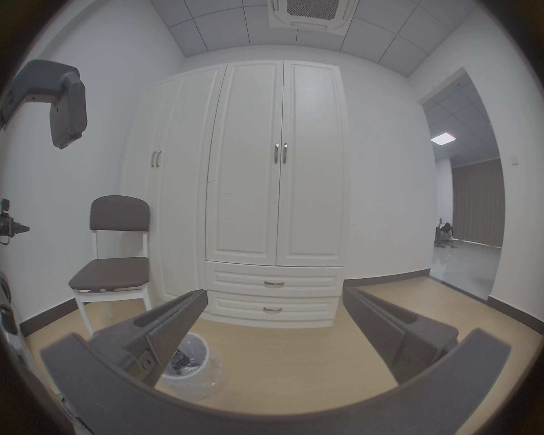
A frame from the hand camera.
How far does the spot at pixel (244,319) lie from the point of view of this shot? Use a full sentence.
Judging by eye, the spot at pixel (244,319) is 807 millimeters from the camera.
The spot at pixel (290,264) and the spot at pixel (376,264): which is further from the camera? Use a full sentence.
Of the spot at pixel (290,264) and the spot at pixel (376,264), the more distant from the viewpoint is the spot at pixel (376,264).
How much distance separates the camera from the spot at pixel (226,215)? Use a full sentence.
The camera is separated from the spot at pixel (226,215) by 768 millimeters.
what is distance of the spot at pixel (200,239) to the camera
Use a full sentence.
The scene depth at the spot at pixel (200,239) is 778 millimeters.
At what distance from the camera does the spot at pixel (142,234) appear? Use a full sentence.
The range from the camera to the spot at pixel (142,234) is 731 millimeters.
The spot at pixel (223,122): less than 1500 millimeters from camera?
yes
